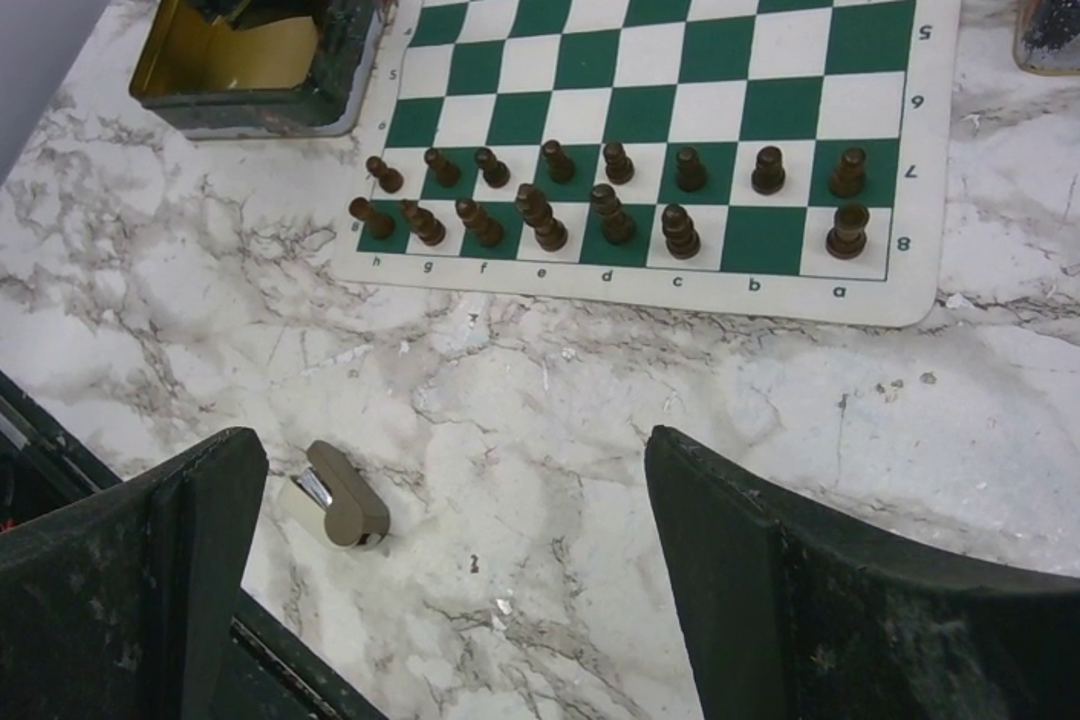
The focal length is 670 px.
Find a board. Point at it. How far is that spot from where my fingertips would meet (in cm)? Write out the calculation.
Where the fingertips would meet: pixel (451, 441), depth ≈ 14.9 cm
Board: pixel (716, 69), depth ≈ 36.4 cm
Ahead = object depth - fingertip depth = 36.4 - 14.9 = 21.5 cm
Right of the fingertips ≈ 13.8 cm
Down from the fingertips ≈ -17.8 cm
Distance = √(ahead² + right² + down²) = √(21.5² + 13.8² + (-17.8)²) = 31.1 cm
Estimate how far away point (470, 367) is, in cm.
37.9
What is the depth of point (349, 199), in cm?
44.5
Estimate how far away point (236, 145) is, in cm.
50.4
